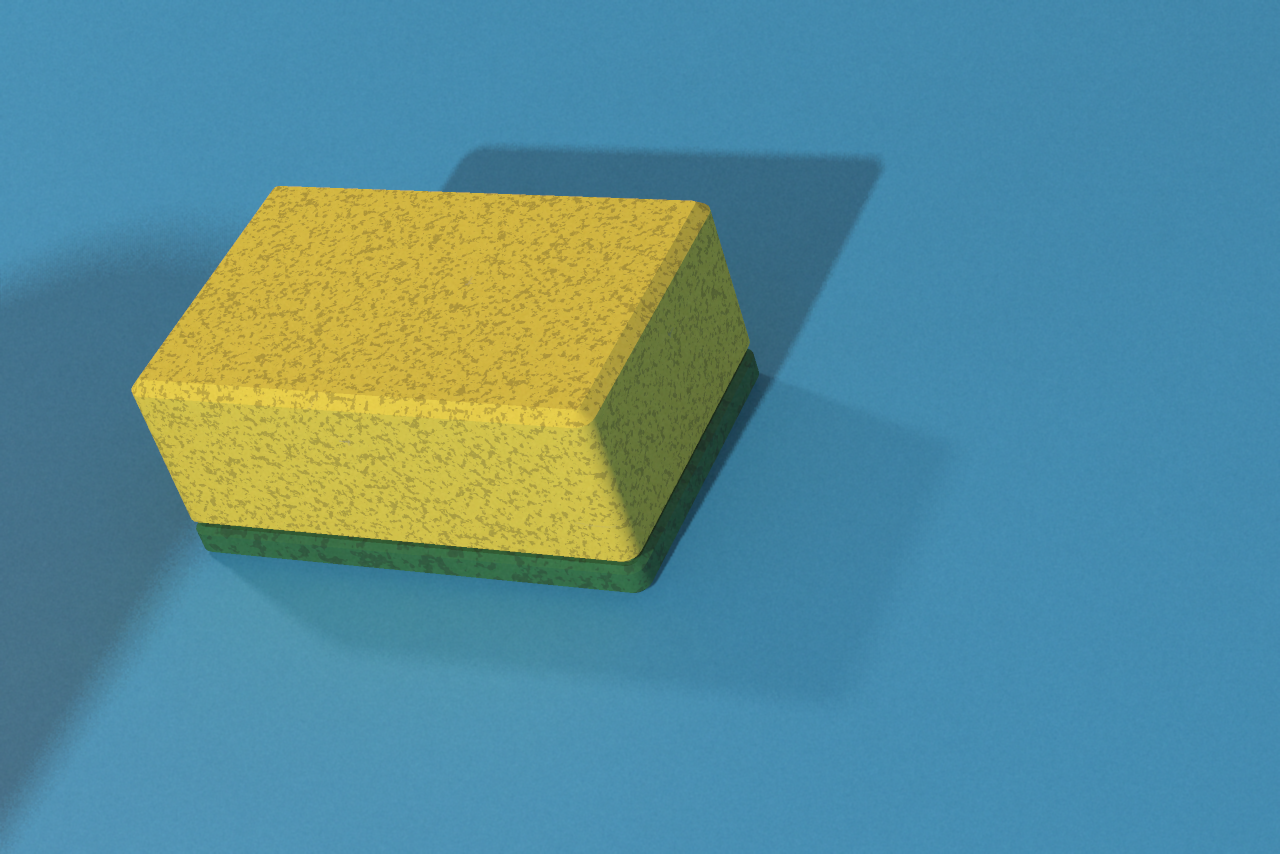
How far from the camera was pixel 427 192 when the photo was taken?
1.723 ft

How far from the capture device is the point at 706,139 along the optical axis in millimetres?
585

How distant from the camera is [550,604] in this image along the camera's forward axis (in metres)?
0.497

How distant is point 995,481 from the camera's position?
49.2 centimetres

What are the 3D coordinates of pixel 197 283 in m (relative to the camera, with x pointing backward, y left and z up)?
(-0.592, 0.085, 0.027)

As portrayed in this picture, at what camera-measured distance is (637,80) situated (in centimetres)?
60.6

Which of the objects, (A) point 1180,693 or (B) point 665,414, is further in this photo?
(B) point 665,414

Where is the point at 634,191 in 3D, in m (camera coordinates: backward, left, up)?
(-0.578, 0.001, 0.044)

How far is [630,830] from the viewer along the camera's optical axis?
17.90 inches

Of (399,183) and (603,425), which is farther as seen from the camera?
(399,183)

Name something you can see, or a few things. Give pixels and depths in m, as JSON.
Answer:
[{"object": "sponge", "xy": [455, 383], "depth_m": 0.483}]

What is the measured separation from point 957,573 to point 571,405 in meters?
0.065

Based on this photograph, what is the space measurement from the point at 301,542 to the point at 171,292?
0.094 metres

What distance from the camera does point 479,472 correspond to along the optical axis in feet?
1.594

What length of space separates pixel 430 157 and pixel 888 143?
0.307 feet

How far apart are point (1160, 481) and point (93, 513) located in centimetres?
18.9

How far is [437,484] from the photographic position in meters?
0.492

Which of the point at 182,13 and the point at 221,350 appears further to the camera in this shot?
the point at 182,13
